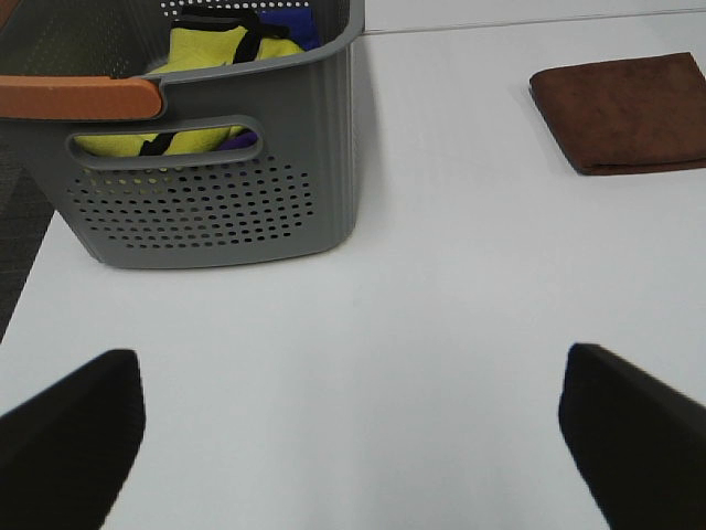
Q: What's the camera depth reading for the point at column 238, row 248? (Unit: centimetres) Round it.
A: 42 centimetres.
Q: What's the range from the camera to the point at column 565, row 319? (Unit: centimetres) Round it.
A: 39 centimetres.
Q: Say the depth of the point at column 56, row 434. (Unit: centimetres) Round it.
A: 9 centimetres.
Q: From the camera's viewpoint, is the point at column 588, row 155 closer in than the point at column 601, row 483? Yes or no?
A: No.
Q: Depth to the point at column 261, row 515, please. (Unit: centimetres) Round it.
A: 32 centimetres.
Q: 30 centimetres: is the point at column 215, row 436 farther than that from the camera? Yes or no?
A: Yes.
